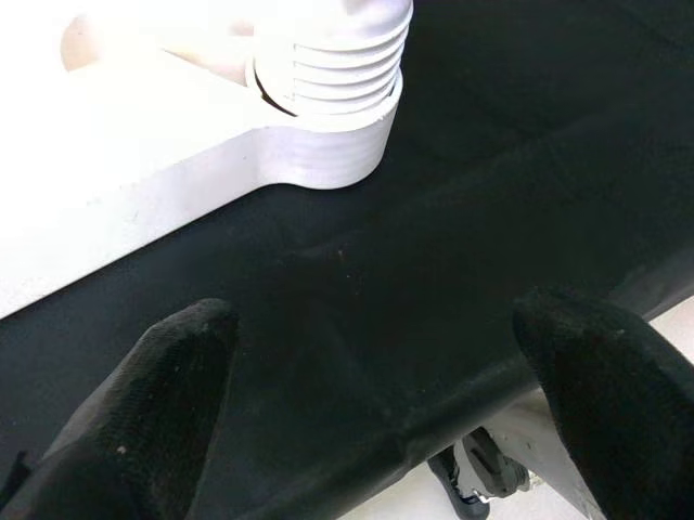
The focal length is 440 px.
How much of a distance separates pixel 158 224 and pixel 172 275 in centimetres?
2.5

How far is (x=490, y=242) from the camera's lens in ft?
0.763

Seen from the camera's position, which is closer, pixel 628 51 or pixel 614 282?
pixel 614 282

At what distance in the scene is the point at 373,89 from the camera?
18.2 centimetres

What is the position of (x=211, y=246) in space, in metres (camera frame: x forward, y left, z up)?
(0.210, 0.065, 0.006)

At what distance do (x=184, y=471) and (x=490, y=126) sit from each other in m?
0.254

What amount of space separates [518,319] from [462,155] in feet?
0.576

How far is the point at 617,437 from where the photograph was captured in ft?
0.224

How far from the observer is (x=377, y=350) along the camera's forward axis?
20.2 centimetres

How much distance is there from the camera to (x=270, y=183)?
0.228m

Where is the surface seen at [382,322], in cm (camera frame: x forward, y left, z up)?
(20.8, -1.5, -3.0)

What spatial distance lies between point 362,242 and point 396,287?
0.028 m

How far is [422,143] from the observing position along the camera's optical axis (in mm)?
254

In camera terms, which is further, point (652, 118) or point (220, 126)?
point (652, 118)

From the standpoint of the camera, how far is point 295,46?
16.0 cm

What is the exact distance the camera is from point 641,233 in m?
0.246

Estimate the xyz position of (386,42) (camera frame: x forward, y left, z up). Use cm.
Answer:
(16.0, -1.3, 7.8)

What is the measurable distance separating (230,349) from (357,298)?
0.123 m

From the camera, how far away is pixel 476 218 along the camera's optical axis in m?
0.237

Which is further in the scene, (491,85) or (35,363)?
(491,85)

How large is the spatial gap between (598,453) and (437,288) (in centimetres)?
14.7
